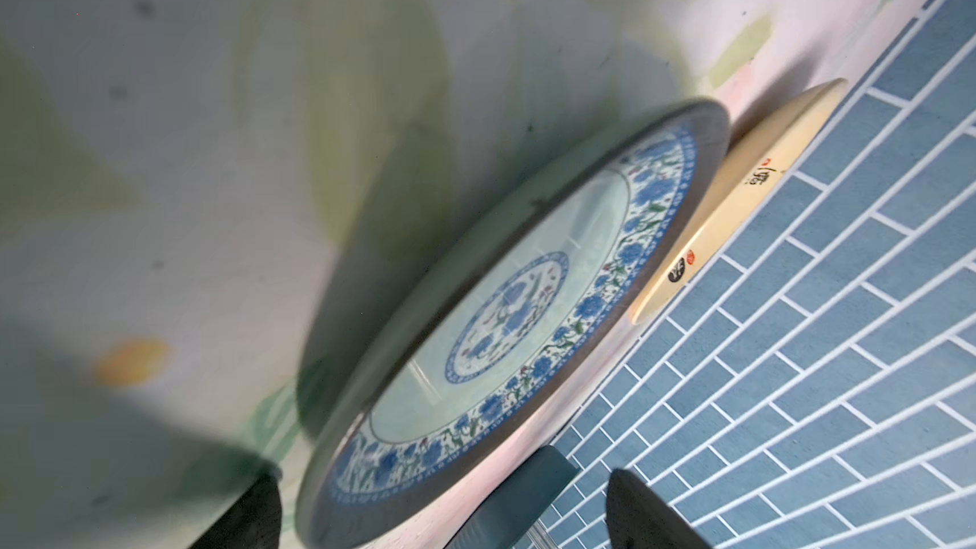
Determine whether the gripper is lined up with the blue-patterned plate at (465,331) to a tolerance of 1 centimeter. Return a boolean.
False
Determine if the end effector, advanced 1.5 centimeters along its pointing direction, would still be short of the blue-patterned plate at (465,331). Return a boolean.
True
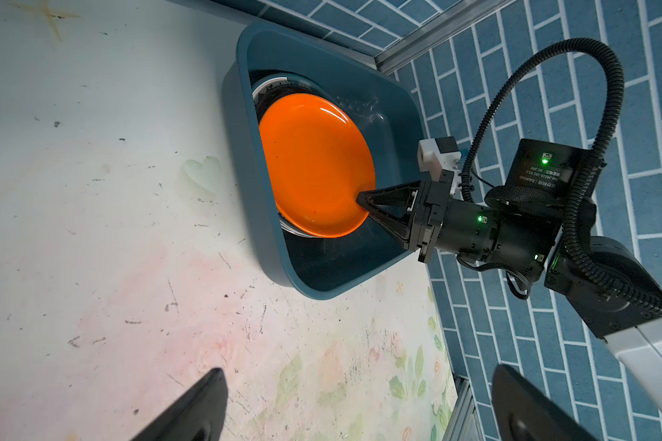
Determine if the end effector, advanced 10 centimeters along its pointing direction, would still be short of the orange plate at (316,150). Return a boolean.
True
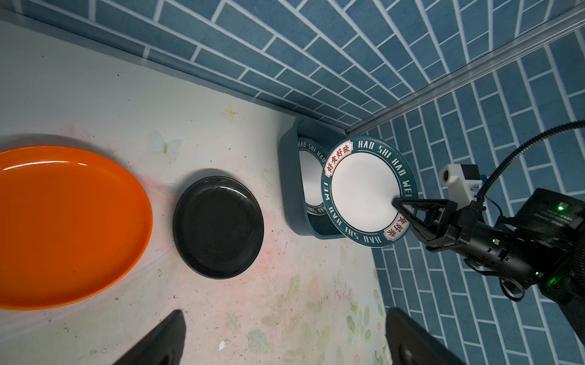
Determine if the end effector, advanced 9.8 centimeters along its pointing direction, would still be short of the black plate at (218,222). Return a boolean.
True
